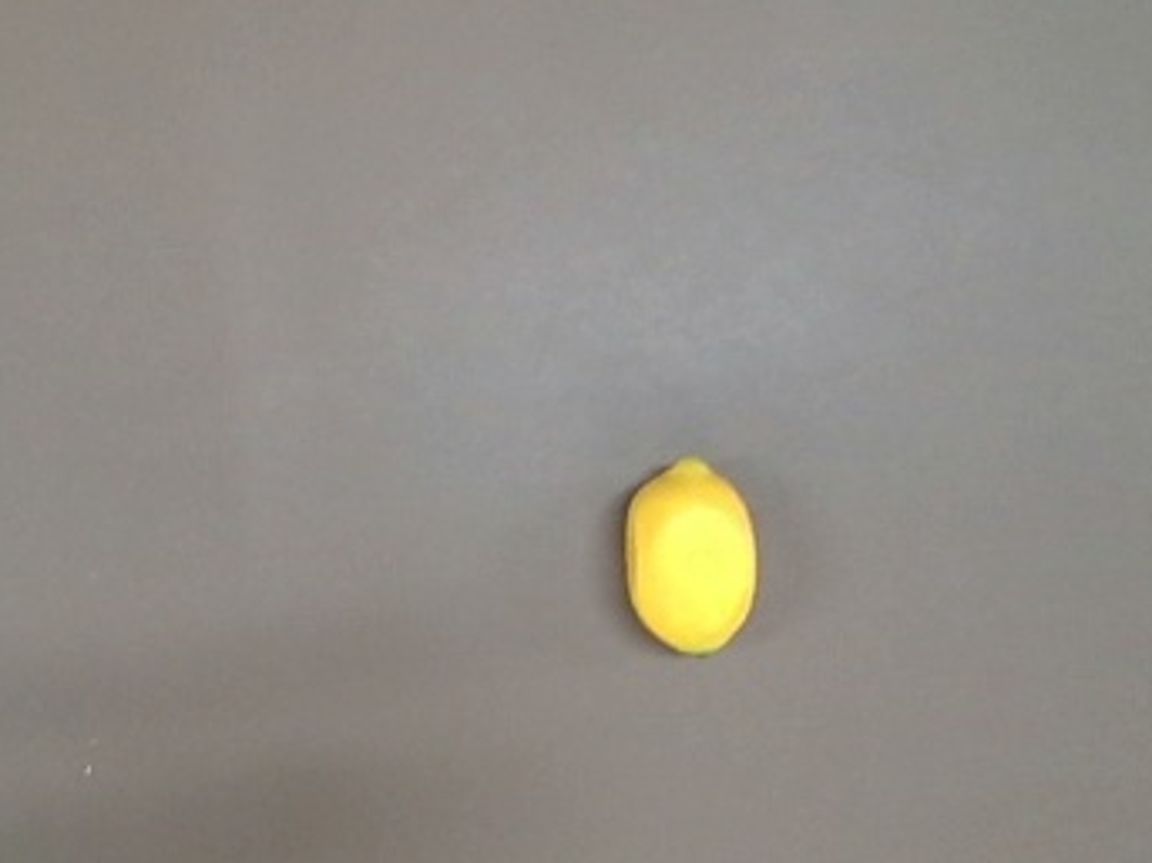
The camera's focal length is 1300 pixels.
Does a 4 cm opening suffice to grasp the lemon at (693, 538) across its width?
No
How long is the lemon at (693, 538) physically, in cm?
9.1
